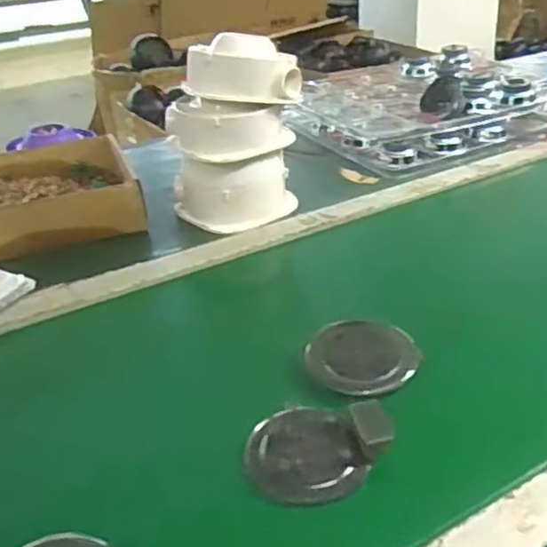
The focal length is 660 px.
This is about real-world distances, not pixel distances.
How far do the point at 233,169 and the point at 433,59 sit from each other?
622mm

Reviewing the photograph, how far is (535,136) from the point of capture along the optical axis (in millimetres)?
980

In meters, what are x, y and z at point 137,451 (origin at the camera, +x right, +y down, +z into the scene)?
(-0.178, 0.232, 0.884)

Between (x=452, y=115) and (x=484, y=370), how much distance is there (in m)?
0.387

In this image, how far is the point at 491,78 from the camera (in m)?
1.048

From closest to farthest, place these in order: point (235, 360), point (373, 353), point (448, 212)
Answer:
1. point (373, 353)
2. point (235, 360)
3. point (448, 212)

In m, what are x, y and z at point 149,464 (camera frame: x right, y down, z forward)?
(-0.163, 0.252, 0.895)

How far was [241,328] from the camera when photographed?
88.5 centimetres

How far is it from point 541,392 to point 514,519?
2.148ft

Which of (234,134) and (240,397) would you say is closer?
(234,134)

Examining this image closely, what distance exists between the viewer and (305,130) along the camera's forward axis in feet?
3.442

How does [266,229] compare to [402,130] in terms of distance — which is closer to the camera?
[266,229]

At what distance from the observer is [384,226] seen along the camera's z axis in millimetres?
958

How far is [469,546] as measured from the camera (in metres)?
0.400

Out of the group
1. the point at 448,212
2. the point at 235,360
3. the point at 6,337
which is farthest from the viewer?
the point at 448,212

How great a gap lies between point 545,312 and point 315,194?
1.338 ft

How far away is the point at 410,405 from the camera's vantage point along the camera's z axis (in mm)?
995

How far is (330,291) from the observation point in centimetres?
93.4

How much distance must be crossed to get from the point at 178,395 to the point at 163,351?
7.6cm

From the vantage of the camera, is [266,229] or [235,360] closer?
[266,229]

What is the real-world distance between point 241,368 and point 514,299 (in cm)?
44.1

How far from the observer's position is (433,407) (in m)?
0.999

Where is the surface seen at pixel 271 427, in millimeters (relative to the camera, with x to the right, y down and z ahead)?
(-1, 112, 492)
